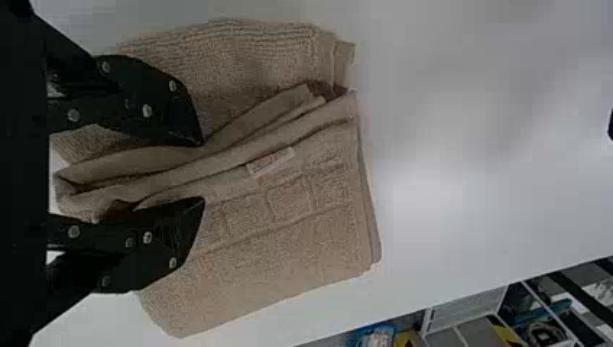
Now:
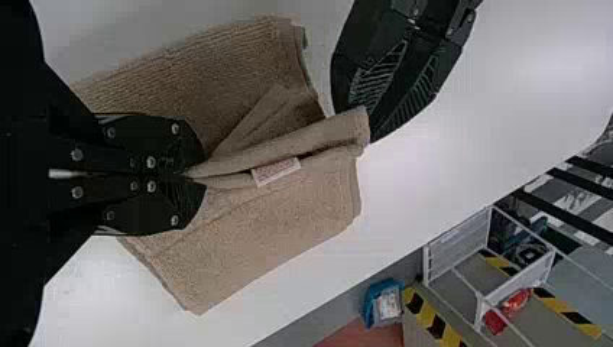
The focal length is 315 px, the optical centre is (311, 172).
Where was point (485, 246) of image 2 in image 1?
[495, 312]
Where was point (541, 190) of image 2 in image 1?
[571, 271]
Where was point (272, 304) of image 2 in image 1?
[262, 325]
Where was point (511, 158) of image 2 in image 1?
[569, 232]
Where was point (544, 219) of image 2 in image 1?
[568, 301]
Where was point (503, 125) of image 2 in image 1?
[572, 192]
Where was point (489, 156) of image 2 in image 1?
[545, 224]
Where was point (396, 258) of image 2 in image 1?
[411, 309]
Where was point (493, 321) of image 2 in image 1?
out of view
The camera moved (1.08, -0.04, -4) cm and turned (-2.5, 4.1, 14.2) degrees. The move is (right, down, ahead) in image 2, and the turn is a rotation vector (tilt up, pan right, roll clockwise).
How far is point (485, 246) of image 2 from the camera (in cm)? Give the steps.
In image 1: (495, 312)
Lens distortion: small
Corrected for the turn = (495, 312) rotated by (2.5, -4.1, -14.2) degrees = (489, 247)
Shift in x = 489 - 485 = 4 px, too small to triangulate
Estimated depth: about 217.3 cm
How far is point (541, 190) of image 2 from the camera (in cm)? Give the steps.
In image 1: (571, 271)
Lens distortion: small
Corrected for the turn = (571, 271) rotated by (2.5, -4.1, -14.2) degrees = (547, 192)
Shift in x = 547 - 541 = 6 px, too small to triangulate
Estimated depth: about 236.0 cm
